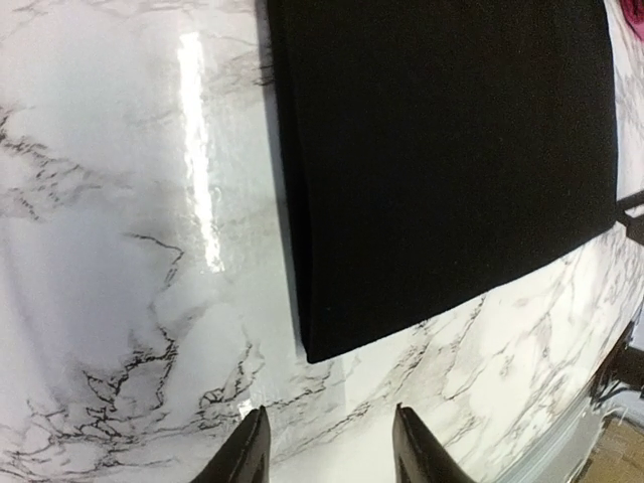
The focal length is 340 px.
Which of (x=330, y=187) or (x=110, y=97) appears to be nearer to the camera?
(x=110, y=97)

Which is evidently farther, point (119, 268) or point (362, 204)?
point (362, 204)

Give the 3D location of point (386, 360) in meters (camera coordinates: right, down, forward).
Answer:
(0.023, 0.044, 0.128)

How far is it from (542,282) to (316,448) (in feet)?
0.540

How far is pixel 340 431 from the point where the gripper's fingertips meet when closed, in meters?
0.038

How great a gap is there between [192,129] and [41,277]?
0.188 feet

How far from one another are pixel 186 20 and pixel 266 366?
0.106 metres

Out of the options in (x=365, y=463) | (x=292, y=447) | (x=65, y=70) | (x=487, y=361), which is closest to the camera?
(x=65, y=70)

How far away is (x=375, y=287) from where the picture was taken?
11.7 cm

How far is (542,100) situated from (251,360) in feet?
0.613

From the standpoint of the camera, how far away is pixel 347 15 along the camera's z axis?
0.091 m

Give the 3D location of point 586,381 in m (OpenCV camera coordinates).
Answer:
(0.315, 0.163, 0.310)

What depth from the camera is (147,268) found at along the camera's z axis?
82mm

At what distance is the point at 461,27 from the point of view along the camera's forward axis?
112mm

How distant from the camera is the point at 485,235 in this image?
5.51 inches

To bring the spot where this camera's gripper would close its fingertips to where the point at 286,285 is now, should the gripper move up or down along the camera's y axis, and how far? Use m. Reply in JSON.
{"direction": "up", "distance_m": 0.042}

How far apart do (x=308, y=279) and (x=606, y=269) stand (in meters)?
0.326

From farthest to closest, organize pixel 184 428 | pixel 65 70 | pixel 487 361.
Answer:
1. pixel 487 361
2. pixel 184 428
3. pixel 65 70

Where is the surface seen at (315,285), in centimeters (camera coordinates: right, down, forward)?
(-0.4, 1.1, 10.5)

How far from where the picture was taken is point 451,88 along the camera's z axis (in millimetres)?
115

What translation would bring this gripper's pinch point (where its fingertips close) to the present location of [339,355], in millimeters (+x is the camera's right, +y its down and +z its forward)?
(3, -15, 23)

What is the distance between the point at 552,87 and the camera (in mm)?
150

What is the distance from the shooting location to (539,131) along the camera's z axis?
0.486 feet

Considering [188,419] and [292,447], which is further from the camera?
[292,447]

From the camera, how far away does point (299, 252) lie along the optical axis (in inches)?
4.01

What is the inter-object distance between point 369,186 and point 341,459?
0.113 metres

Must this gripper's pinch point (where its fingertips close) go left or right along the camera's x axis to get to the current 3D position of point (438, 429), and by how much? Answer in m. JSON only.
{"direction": "right", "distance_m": 0.058}
